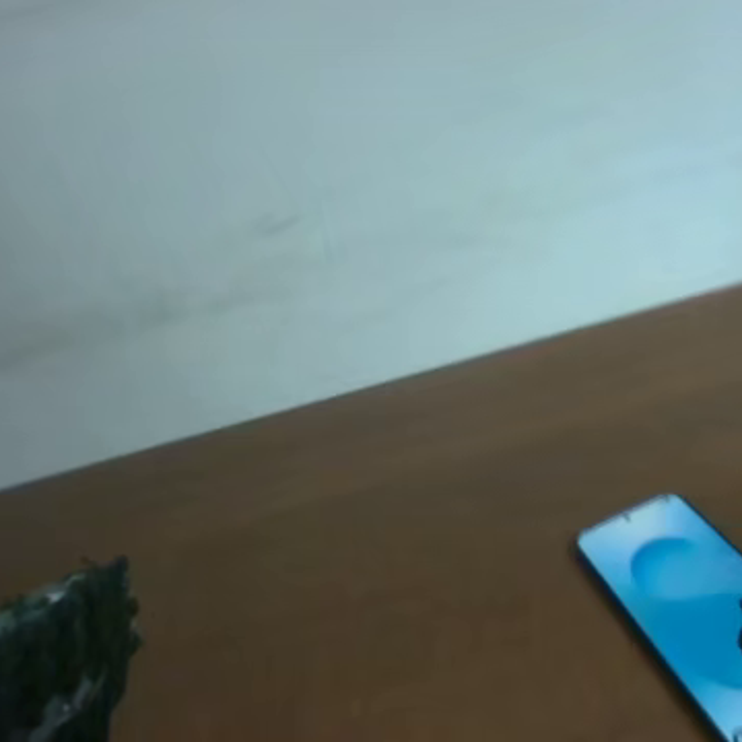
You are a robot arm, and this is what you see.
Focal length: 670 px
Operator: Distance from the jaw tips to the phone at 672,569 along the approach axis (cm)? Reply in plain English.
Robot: Looking down the gripper's axis, the fingertips are behind the phone at 672,569 by 22.3 cm.
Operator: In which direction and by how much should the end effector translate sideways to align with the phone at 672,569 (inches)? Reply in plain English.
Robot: The lateral shift required before the jaws line up with the phone at 672,569 is 5.0 in to the right.
